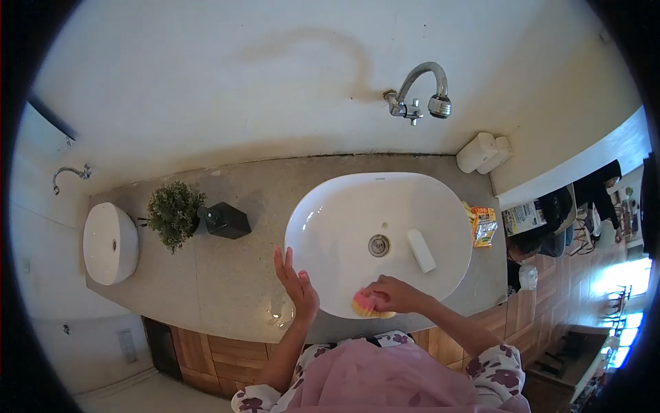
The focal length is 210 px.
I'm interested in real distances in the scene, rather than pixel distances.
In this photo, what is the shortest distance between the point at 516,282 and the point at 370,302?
1532 millimetres

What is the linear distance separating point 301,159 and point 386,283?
462 mm

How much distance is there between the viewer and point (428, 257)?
0.526 meters

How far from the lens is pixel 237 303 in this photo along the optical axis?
1.880 feet

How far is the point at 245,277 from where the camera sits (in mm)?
595

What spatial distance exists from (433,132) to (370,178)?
0.268 metres

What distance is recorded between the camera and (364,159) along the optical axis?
2.252ft

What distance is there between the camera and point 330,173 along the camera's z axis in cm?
68.0

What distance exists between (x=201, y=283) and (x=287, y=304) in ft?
1.043

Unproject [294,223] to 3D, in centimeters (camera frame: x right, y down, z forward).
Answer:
(-9.2, 4.1, 49.8)

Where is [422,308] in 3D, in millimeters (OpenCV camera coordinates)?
(194, 223, 396)

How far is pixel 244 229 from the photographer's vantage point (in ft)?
1.924

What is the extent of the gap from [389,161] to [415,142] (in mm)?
113

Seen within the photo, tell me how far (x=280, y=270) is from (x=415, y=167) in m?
0.530

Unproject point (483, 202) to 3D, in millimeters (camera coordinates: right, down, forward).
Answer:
(564, -14, 652)

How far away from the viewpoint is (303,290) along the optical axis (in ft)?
1.345

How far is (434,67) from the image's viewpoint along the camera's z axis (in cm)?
22.0

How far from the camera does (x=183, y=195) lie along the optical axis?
46.4cm
